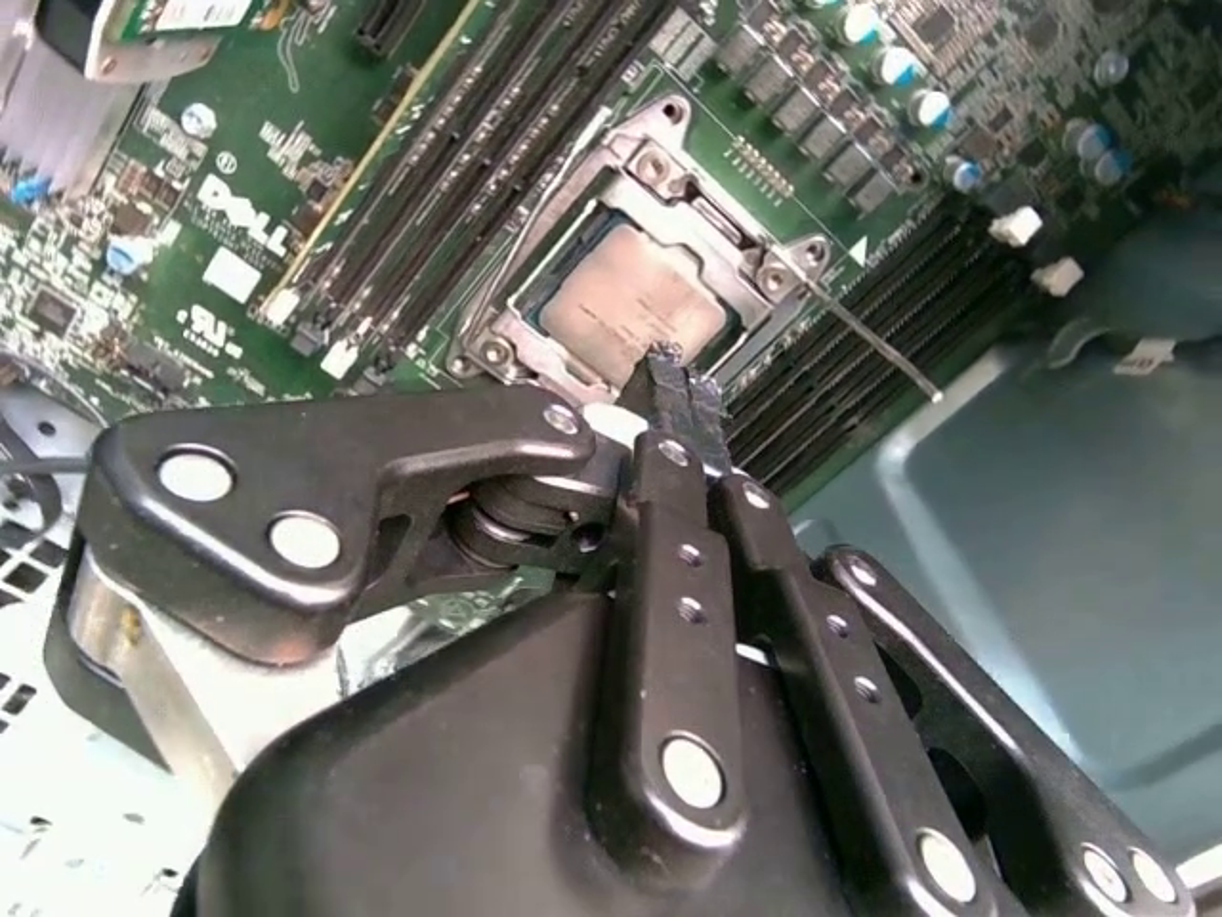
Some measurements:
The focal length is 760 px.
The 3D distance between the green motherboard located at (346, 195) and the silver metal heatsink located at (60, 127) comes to 8 centimetres.
